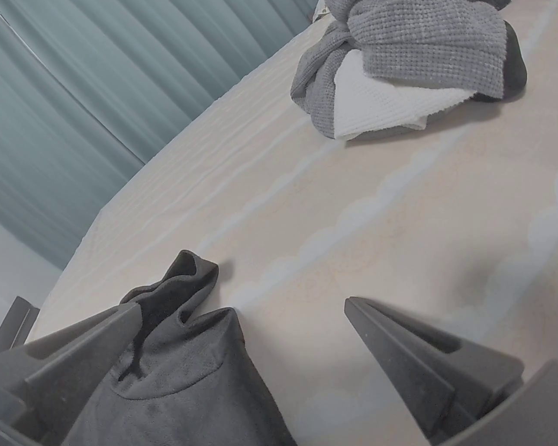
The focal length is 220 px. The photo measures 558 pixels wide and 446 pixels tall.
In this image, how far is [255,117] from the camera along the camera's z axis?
356mm

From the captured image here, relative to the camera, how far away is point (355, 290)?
105 millimetres

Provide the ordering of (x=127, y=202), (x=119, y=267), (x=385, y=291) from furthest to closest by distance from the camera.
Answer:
(x=127, y=202)
(x=119, y=267)
(x=385, y=291)

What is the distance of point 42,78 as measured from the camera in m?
0.698

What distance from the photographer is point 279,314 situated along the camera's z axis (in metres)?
0.118

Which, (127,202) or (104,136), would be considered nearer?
(127,202)

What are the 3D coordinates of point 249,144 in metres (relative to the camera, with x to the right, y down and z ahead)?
(-0.038, -0.105, 0.289)

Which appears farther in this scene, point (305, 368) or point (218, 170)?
point (218, 170)

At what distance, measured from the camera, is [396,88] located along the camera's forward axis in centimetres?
11.7

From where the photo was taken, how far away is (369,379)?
7.8cm

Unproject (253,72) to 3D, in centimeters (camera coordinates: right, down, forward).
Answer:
(-8.5, -58.9, 76.4)

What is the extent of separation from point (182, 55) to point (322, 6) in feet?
2.481

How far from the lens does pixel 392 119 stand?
12.6cm

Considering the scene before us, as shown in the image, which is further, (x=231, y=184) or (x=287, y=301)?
(x=231, y=184)

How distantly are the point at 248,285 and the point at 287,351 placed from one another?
5.1 centimetres

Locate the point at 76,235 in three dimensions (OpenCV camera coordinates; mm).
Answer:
(-1720, 162, 1458)

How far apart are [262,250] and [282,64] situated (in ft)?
1.889

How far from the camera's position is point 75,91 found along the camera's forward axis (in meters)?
0.833

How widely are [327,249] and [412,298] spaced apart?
0.051 m

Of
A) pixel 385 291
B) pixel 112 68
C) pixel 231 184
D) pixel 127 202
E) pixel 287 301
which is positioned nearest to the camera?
pixel 385 291

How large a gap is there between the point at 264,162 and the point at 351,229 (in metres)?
0.136

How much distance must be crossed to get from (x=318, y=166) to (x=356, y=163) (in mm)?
32

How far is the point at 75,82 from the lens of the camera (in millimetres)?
804
